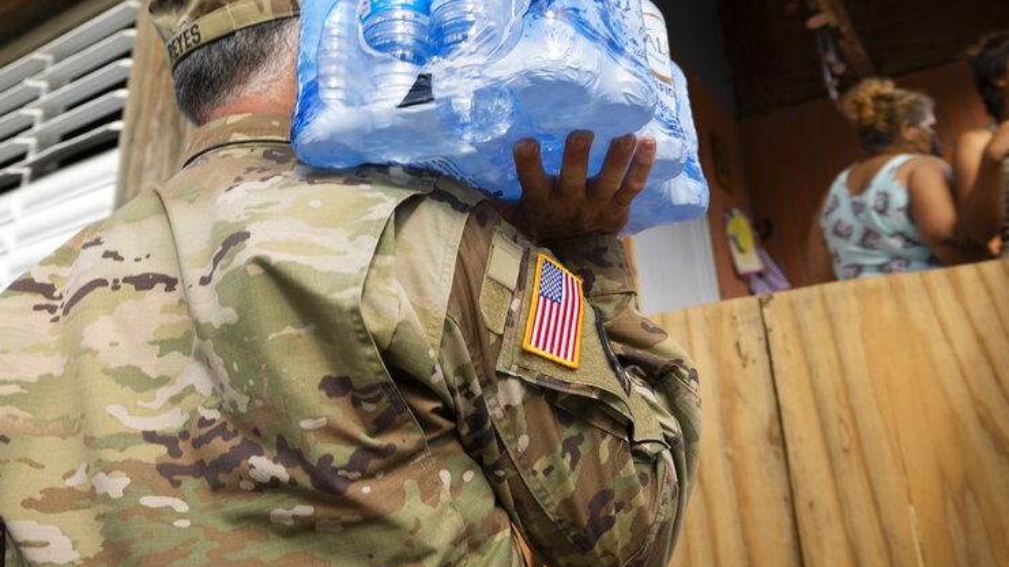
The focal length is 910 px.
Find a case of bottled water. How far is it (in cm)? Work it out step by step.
Position in the image: (486, 44)
Endpoints: (300, 47), (665, 44)
Size in pixels = √((665 − 300)² + (47 − 44)²) = 365 px
Actual size ≈ 33.9 cm
Distance = focal length × actual size / size in pixels = 910 × 33.9 / 365 = 84.5 cm
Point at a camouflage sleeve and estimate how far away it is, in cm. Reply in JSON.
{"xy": [578, 417], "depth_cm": 75.8}
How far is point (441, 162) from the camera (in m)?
0.838
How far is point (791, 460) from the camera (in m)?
1.217
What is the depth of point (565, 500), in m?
0.731
